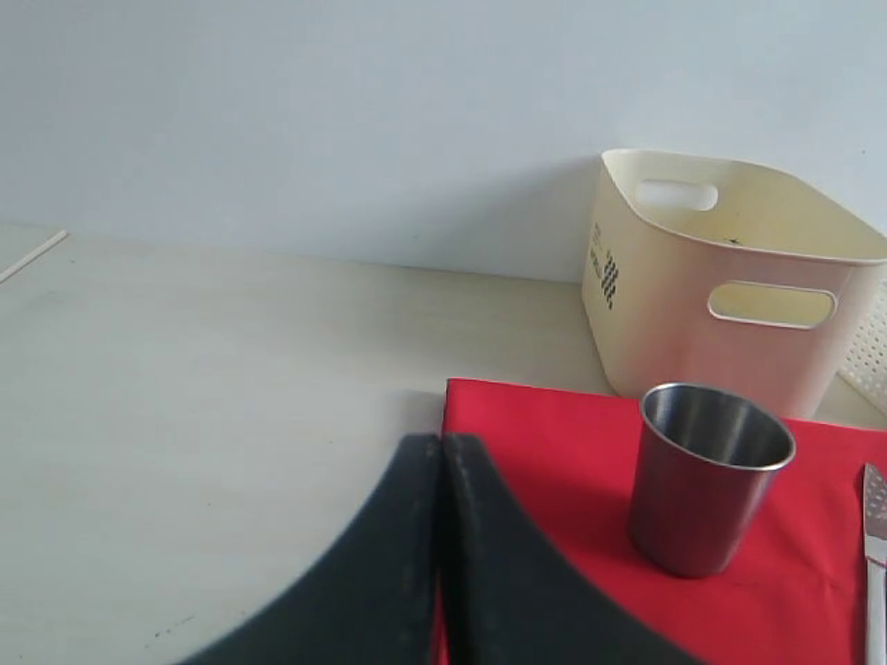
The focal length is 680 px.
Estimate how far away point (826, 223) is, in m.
0.562
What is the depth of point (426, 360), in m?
0.546
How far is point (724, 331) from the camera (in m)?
0.465
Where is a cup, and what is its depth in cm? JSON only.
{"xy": [700, 485], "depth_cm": 33.0}
